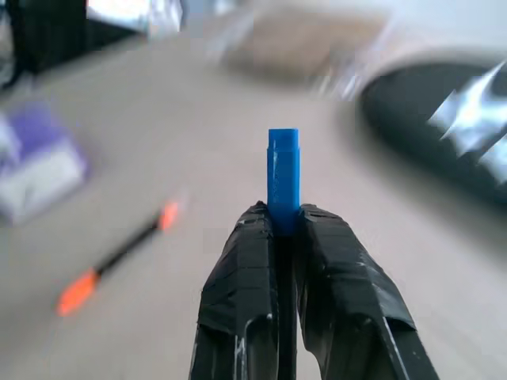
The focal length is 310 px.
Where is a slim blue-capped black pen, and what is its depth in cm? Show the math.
Location: (282, 181)
Edges: (283, 128), (283, 234)
Size in pixels = 234 - 128 = 106 px
True size ≈ 3.1 cm
Distance from the camera = focal length · true size / size in pixels = 310 · 3.1 / 106 = 9.1 cm
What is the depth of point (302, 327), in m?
0.075
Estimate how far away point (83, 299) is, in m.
0.249
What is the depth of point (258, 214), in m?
0.091
